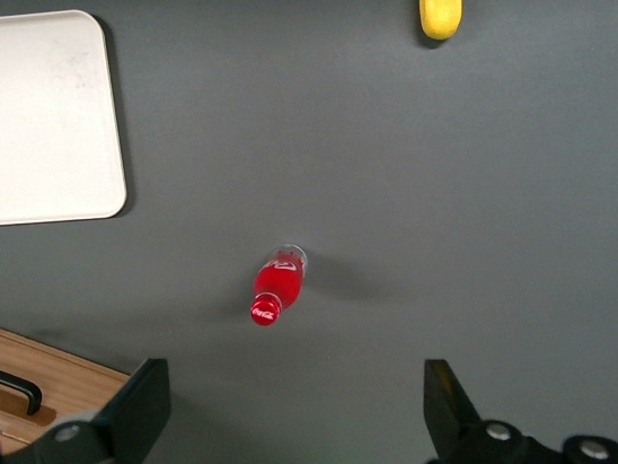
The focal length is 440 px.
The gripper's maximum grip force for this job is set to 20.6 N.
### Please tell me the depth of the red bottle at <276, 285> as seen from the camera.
0.468 meters

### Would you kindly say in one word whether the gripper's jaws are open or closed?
Open

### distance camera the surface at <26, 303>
0.633 meters

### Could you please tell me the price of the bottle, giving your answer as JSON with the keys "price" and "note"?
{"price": null, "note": "The photo does not show what the bottle cost, so I can't tell."}

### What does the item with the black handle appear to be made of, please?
Wood, or a wood-look material

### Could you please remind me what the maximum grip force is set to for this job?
The maximum grip force is set to 20.6 N.

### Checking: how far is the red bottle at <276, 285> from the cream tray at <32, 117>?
0.412 meters

